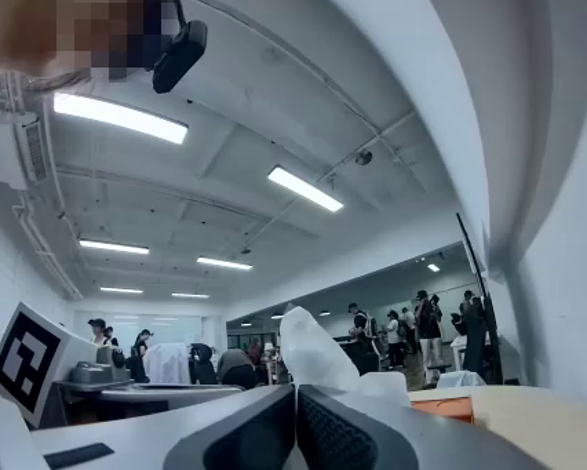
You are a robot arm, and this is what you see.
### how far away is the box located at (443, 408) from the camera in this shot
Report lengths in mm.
Roughly 393 millimetres.

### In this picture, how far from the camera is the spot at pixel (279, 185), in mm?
Maybe 3214 millimetres.

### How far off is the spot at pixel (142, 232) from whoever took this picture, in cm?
Somewhere near 385.2 centimetres.

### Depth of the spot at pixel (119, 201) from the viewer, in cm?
Estimated at 297.0 centimetres.

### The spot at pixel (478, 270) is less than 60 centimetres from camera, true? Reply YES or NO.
NO

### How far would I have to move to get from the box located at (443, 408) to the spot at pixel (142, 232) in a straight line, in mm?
It's about 5016 millimetres.

